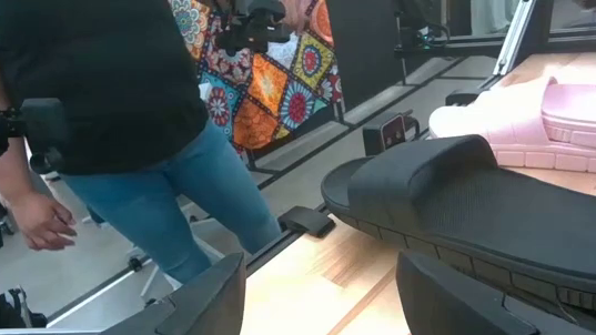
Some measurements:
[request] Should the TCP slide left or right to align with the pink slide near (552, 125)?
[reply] Going by the photo, right.
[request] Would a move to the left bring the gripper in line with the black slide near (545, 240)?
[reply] no
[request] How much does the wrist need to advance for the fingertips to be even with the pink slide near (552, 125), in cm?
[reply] The pink slide near (552, 125) is 25 centimetres ahead.
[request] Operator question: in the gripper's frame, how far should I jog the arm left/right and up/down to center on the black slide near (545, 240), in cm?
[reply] Shift 14 centimetres to the right and 4 centimetres down.
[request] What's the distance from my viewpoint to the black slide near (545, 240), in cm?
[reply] The depth is 21 centimetres.
